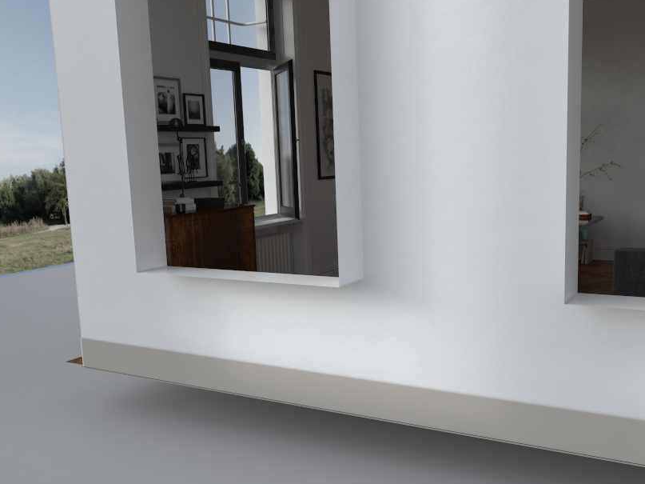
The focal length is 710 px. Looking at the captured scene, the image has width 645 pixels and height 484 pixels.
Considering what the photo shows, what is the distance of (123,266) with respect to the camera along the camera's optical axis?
5456mm

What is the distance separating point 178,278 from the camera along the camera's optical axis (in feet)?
17.0

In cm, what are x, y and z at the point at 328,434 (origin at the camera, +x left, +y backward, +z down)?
(-5, -521, 142)

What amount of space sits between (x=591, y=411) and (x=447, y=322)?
92 cm

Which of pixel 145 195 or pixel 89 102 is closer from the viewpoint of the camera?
pixel 145 195

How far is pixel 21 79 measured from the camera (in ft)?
29.9

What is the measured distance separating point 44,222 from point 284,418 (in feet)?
17.6

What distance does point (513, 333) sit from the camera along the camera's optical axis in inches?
154

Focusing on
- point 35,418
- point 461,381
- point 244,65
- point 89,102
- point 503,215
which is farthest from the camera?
point 244,65

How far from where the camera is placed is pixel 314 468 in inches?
183

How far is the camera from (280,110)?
8285mm

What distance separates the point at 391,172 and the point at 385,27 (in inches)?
32.3

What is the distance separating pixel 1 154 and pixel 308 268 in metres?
4.05

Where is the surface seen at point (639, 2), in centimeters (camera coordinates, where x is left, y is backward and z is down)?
(-425, -953, -322)

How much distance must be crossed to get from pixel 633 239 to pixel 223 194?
234 inches

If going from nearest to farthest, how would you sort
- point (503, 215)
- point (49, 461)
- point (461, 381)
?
point (503, 215), point (461, 381), point (49, 461)

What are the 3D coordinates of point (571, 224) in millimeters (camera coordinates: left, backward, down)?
(-1243, -3510, -88)

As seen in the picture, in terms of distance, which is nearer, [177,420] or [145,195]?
[145,195]

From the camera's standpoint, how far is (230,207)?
6385mm

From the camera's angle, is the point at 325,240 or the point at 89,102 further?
the point at 325,240

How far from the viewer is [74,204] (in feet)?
18.5

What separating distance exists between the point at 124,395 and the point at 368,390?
2789 millimetres

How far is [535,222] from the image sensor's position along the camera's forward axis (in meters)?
3.77
